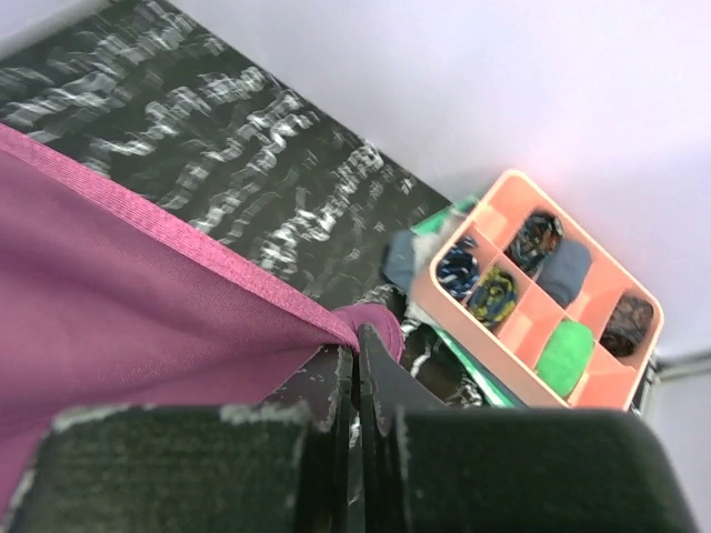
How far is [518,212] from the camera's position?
2.084 ft

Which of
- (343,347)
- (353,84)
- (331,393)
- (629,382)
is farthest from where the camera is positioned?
(353,84)

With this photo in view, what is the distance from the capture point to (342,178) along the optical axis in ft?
2.313

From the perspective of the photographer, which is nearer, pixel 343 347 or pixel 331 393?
pixel 331 393

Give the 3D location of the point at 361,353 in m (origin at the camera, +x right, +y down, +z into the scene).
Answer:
(0.000, 0.021, 0.109)

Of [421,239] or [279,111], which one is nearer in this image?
[421,239]

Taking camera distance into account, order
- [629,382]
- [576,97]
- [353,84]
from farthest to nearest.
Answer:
[353,84] → [629,382] → [576,97]

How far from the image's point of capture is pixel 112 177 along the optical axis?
0.596 m

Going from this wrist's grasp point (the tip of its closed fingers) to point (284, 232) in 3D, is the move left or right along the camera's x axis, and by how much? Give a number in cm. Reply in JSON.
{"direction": "left", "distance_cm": 10.8}

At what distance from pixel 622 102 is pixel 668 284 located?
30.5 cm

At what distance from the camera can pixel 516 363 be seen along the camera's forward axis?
20.37 inches

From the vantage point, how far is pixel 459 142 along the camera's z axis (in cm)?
65.1

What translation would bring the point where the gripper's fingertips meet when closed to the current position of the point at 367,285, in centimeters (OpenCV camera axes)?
(1.2, 0.2, 48.9)

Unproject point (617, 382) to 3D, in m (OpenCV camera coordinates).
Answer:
(0.345, 0.149, 0.579)

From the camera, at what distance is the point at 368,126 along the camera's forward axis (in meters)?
0.726

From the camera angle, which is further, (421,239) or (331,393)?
(421,239)

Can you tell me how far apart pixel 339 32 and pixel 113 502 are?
693 millimetres

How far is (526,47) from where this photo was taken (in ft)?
1.643

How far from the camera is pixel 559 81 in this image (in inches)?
20.08

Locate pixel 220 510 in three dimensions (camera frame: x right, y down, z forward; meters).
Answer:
(-0.010, 0.016, 0.030)

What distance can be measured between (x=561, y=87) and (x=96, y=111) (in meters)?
0.636

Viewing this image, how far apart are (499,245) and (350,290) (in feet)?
0.718

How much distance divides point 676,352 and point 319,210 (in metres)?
0.643

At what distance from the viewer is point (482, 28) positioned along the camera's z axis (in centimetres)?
51.2

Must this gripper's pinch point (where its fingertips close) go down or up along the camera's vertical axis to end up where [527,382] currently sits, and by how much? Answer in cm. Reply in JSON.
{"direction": "down", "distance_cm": 11.8}

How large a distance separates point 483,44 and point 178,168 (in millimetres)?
445

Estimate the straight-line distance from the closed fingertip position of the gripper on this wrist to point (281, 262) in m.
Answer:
0.479
